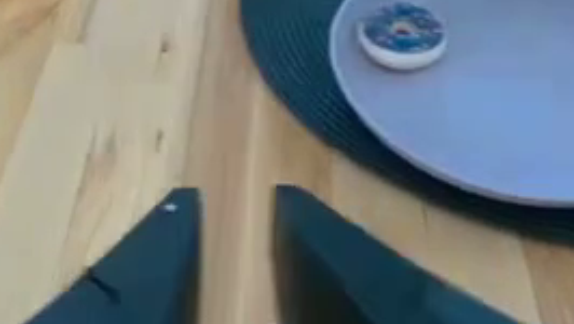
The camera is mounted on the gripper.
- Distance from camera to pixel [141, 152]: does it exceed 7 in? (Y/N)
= Y
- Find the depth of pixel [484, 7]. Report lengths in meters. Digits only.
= 0.45
